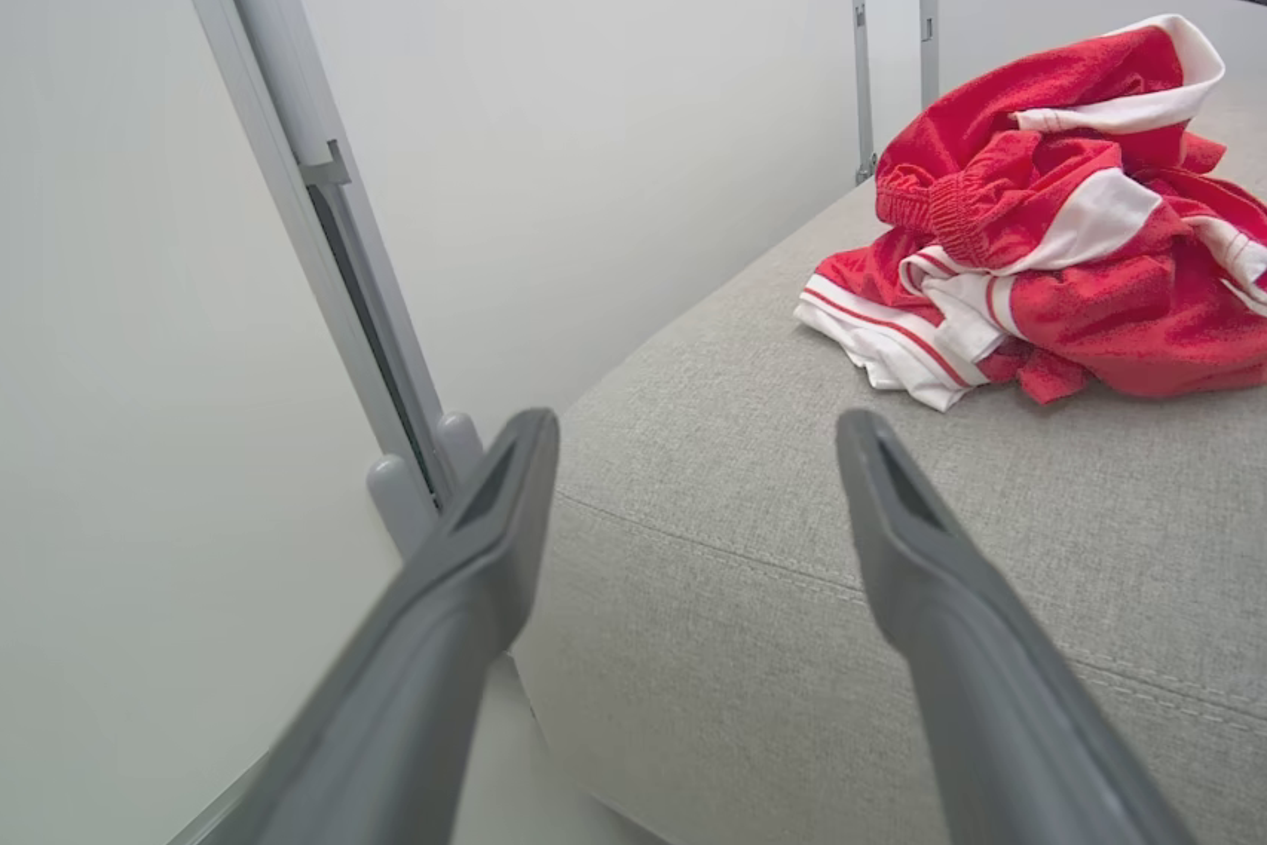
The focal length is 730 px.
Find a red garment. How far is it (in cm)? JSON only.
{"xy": [1053, 272], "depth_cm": 31.3}
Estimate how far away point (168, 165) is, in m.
0.471
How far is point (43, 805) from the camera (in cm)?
44.8
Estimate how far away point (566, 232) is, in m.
0.794
